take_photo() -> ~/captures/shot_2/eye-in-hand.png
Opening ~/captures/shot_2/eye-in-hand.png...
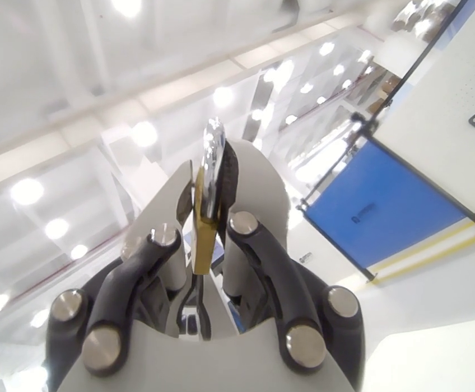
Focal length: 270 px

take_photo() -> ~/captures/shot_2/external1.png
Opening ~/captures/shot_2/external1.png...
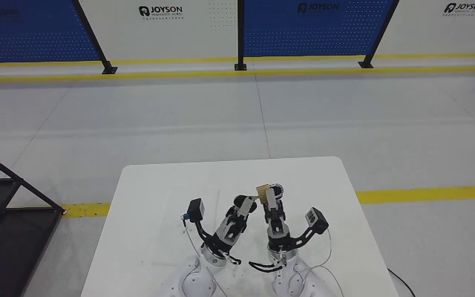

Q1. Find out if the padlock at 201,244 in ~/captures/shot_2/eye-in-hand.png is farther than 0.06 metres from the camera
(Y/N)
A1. Y

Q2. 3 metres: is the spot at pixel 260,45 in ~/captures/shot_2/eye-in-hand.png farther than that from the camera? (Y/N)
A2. Y

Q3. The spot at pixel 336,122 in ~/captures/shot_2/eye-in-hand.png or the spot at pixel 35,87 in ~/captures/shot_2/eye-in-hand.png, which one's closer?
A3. The spot at pixel 35,87 in ~/captures/shot_2/eye-in-hand.png sits closer.

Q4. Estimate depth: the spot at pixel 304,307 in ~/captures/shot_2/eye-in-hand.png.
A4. The spot at pixel 304,307 in ~/captures/shot_2/eye-in-hand.png sits about 0.07 metres away.

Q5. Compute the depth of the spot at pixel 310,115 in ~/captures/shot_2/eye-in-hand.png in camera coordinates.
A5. 7.69 metres.

